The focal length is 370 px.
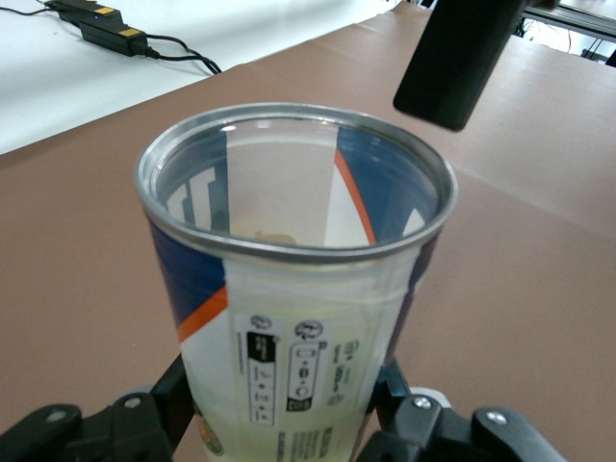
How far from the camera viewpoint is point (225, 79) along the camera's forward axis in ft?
1.951

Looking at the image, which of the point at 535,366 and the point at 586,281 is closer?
the point at 535,366

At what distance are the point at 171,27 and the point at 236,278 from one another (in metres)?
0.827

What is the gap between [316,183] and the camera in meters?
0.153

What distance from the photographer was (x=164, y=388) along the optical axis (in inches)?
4.77

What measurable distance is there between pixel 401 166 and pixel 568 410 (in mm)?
269

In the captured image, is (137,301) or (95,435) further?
(137,301)

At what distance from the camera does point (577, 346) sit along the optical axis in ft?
1.055

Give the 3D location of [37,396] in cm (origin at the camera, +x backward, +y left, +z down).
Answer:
(-23.6, 17.5, 10.3)

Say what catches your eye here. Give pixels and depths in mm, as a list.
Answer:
- can (289, 289): 82 mm

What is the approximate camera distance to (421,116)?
0.196 m

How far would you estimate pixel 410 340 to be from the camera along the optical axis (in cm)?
30.4

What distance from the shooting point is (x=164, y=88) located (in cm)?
56.1

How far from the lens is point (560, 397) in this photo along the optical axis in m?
0.286

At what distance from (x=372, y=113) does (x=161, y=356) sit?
1.533ft

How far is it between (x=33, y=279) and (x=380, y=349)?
30.7 cm

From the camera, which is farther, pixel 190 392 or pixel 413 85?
pixel 413 85

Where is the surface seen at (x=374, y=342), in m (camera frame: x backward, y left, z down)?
(-0.101, -0.017, 0.029)
